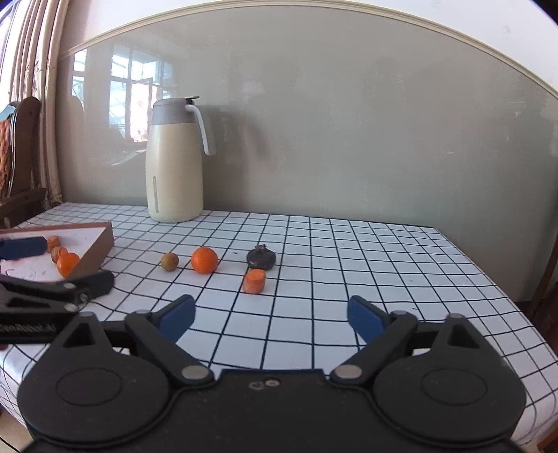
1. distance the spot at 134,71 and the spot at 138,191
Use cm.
36.8 cm
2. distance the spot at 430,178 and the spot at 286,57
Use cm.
47.4 cm
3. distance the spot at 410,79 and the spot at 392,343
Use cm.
67.8 cm
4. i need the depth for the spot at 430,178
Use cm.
58.2 cm
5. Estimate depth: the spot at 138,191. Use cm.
69.3 cm
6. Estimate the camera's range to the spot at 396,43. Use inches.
18.3 in
